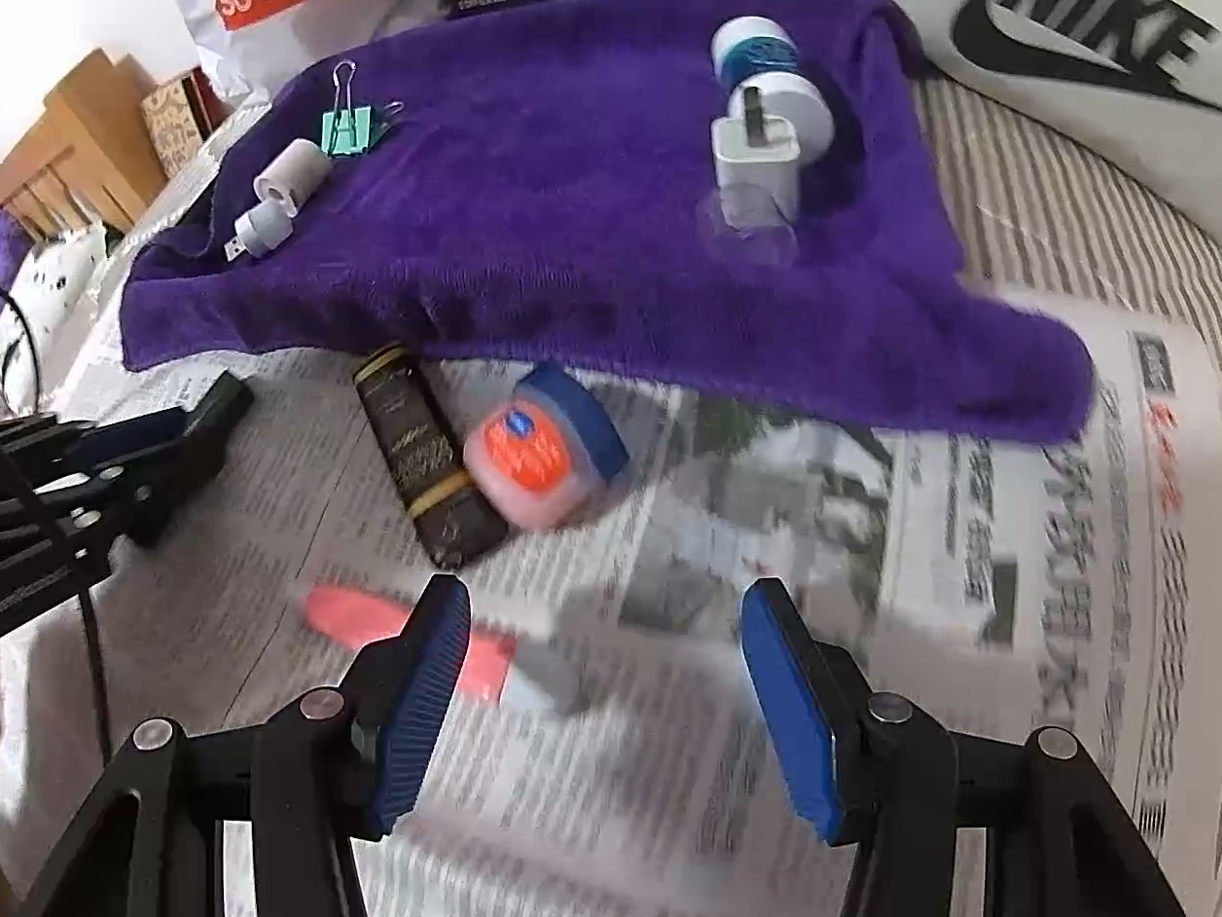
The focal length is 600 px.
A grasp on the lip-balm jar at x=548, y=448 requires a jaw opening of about 36mm.
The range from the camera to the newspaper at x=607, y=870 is 106mm.
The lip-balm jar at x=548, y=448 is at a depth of 144mm.
